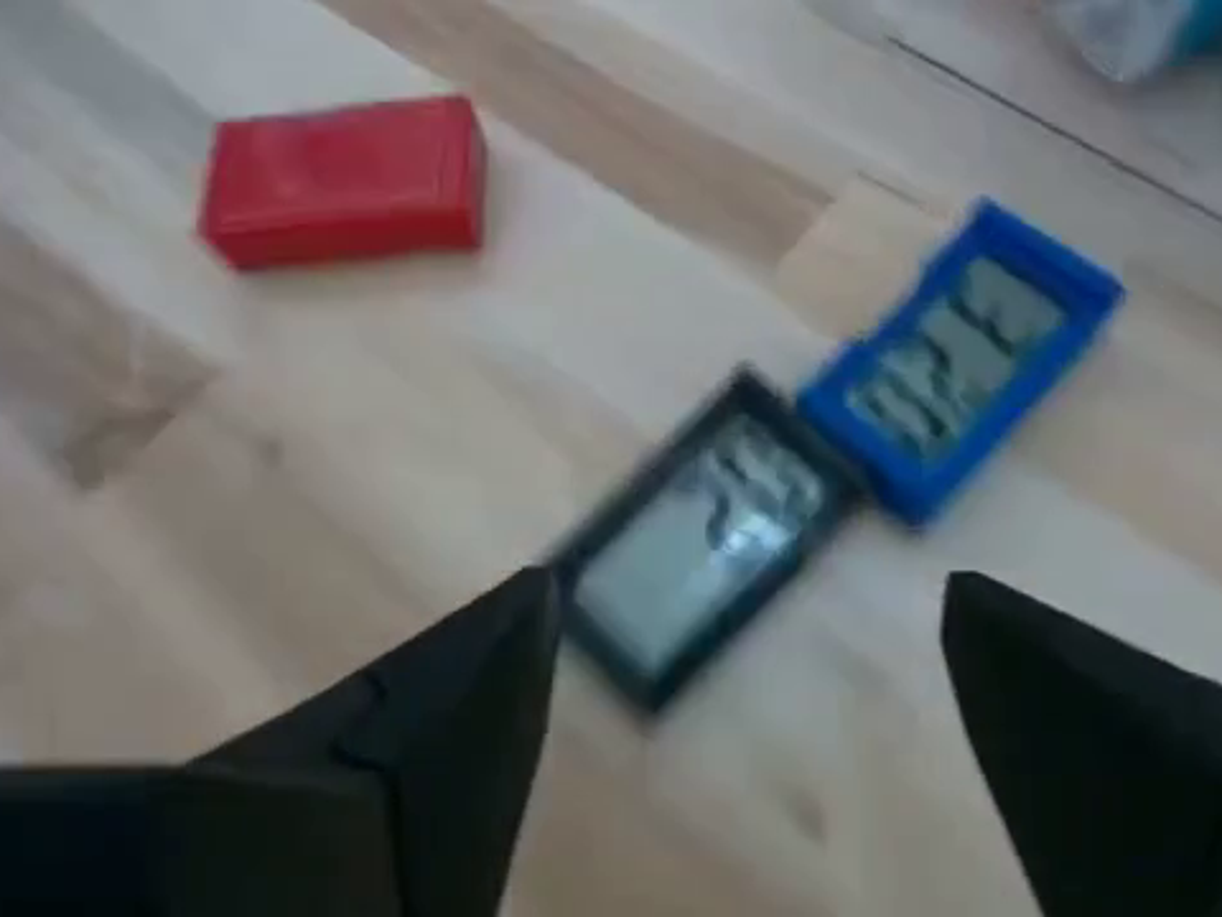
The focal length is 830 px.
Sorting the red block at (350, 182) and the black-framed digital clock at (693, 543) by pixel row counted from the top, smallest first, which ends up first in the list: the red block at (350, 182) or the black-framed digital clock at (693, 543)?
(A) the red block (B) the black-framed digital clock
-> A
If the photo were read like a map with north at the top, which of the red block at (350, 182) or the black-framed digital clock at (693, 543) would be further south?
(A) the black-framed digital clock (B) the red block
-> A
